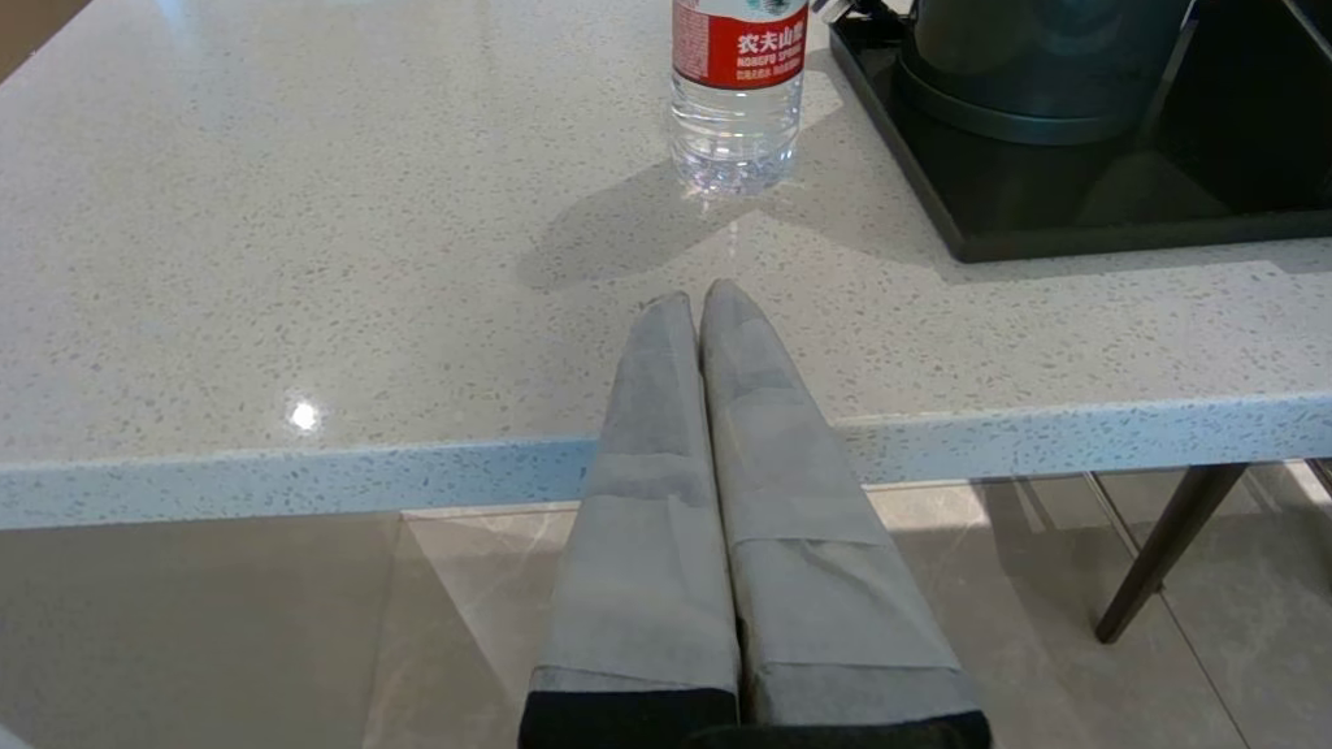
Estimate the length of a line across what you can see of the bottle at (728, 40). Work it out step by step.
Real span ~ 6.0 cm
Opposite edges: (673, 39), (805, 42)
Span in pixels = sqrt((805 - 673)**2 + (42 - 39)**2) = 132 px
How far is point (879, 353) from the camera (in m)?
0.352
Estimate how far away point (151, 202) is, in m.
0.459
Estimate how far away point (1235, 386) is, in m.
0.329
